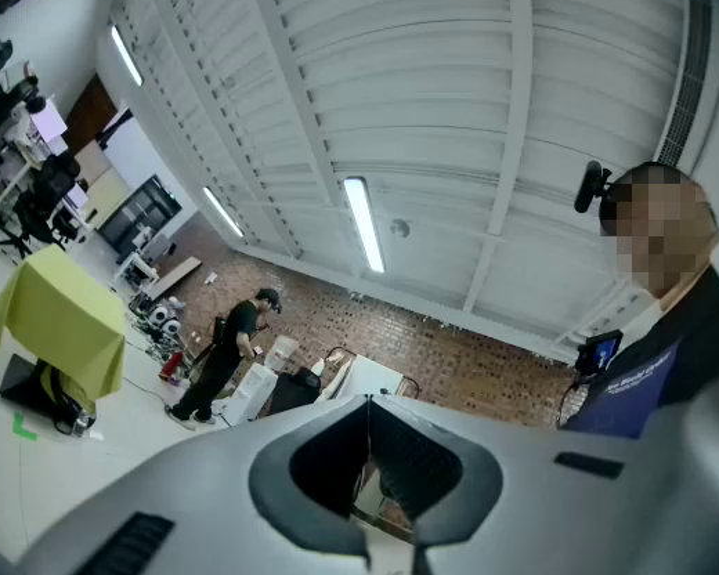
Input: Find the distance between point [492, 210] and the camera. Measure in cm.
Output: 148.1 cm
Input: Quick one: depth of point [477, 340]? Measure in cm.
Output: 234.6 cm
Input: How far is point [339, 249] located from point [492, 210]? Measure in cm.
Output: 237.2 cm
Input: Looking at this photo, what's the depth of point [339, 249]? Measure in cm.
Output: 338.5 cm
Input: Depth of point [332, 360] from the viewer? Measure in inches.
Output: 83.4 in
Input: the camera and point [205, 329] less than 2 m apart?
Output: no
